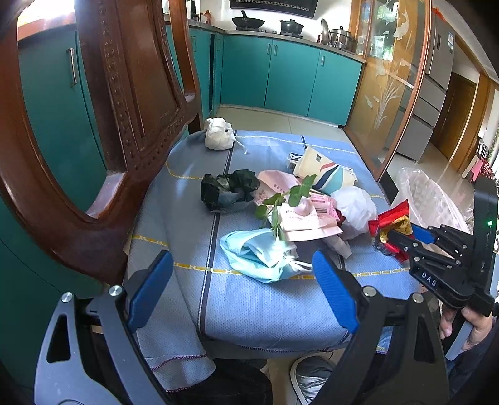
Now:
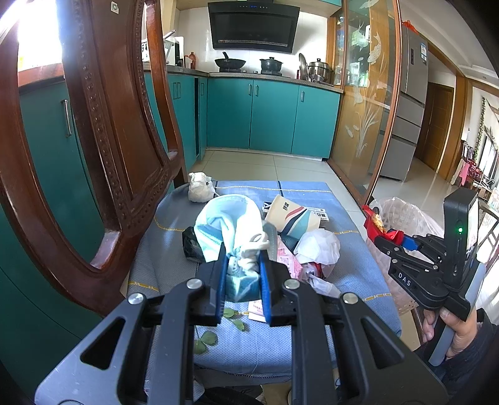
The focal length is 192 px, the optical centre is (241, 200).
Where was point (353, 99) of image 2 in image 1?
[375, 71]
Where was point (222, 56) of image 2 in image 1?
[240, 15]
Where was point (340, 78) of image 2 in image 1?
[362, 48]
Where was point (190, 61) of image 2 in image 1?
[205, 19]
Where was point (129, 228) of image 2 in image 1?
[137, 169]
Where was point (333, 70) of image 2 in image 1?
[355, 40]
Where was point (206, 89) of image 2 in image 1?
[222, 46]
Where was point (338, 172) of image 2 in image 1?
[354, 140]
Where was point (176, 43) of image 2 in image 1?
[192, 0]
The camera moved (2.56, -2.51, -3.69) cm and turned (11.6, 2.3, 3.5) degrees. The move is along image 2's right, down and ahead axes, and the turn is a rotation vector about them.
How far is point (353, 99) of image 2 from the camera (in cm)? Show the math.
In image 1: (375, 71)
Lens distortion: too large to triangulate
Estimated depth: about 130.0 cm
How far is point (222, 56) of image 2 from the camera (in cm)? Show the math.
In image 1: (240, 15)
Lens distortion: too large to triangulate
Estimated depth: about 175.8 cm
